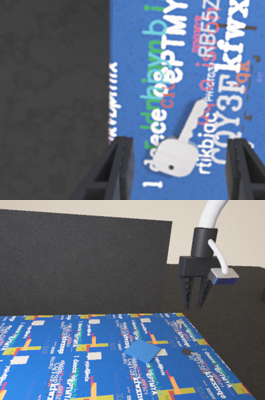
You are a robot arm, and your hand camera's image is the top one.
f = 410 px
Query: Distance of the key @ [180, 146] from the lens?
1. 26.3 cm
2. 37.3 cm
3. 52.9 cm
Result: 1. 26.3 cm
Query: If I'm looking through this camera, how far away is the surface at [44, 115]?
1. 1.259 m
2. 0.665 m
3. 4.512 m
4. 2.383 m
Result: 1. 1.259 m
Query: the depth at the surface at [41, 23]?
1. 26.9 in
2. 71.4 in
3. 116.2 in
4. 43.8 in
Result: 4. 43.8 in
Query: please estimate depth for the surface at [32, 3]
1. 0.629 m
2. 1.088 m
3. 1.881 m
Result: 2. 1.088 m
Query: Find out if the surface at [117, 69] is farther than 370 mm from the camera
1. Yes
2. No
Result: 2. No
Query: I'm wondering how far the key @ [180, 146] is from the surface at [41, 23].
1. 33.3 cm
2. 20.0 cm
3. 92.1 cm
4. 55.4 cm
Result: 3. 92.1 cm
